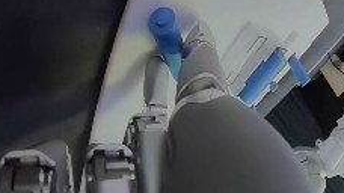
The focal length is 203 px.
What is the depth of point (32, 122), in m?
0.10
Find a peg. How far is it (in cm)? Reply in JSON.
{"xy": [165, 35], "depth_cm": 10.4}
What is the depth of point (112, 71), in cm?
11.4
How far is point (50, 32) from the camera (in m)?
0.07
